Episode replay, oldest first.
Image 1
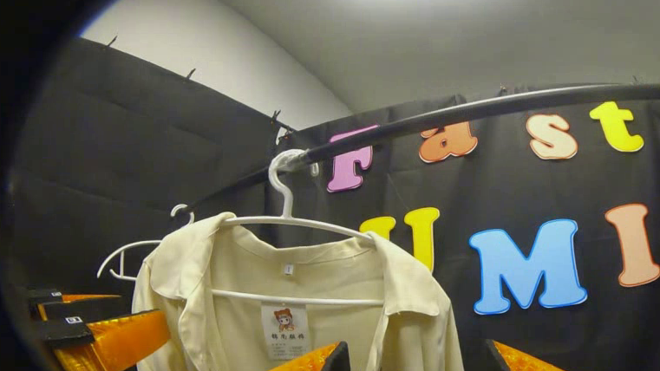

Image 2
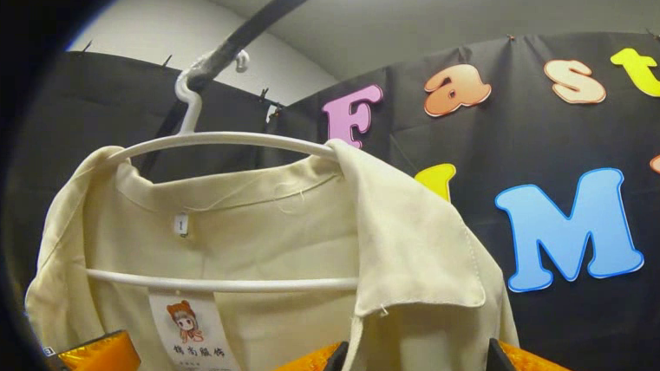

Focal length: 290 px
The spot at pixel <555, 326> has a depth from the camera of 358 millimetres.
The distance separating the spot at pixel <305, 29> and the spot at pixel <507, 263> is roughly 2711 millimetres.
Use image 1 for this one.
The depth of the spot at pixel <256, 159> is 1423 millimetres.
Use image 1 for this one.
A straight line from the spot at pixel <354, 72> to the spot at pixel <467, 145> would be 2298 millimetres long.
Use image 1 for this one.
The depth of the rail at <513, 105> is 180 millimetres.
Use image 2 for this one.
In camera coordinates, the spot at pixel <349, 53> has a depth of 2617 millimetres.
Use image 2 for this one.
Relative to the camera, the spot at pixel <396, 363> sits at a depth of 103 millimetres.
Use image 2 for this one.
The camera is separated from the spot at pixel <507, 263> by 493 millimetres.
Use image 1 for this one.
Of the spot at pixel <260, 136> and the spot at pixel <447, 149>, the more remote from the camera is the spot at pixel <260, 136>.
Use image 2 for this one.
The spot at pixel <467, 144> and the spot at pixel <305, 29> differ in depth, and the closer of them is the spot at pixel <467, 144>.
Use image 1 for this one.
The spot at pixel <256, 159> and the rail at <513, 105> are 1353 millimetres apart.
